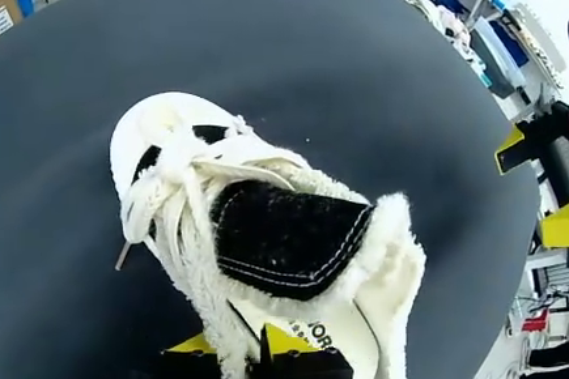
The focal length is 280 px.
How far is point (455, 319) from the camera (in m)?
0.203
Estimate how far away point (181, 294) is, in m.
0.171
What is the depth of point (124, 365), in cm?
15.3
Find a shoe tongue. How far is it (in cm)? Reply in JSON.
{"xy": [287, 242], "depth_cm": 7.9}
